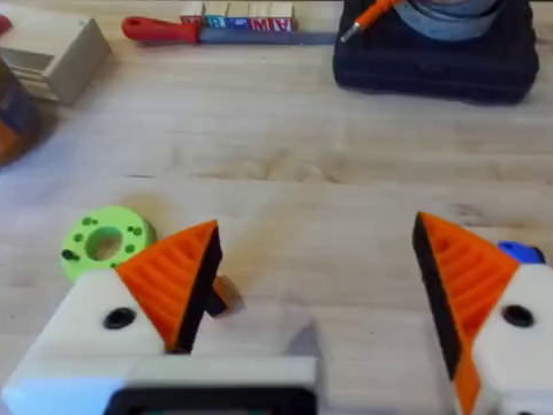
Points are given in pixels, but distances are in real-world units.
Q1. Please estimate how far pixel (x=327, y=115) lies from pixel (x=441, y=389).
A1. 32.1 centimeters.

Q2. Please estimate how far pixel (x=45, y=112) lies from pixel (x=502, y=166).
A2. 56.5 centimeters.

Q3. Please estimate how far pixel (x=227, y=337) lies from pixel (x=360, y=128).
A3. 27.8 centimeters.

